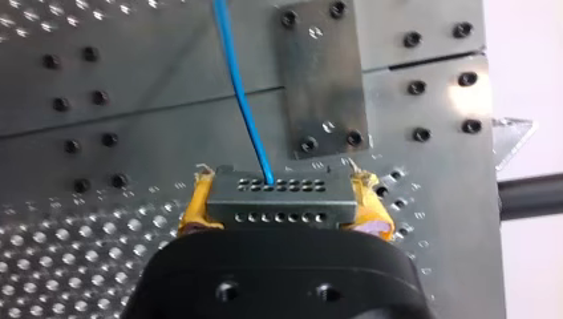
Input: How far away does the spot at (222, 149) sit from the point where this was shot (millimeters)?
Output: 283 mm
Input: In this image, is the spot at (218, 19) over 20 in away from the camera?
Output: no
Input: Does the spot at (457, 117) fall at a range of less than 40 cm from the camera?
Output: yes
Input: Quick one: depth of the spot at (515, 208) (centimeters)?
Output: 30 cm
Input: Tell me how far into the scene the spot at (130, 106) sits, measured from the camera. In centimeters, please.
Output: 29 cm
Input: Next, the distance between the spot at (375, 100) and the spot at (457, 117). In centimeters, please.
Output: 6 cm
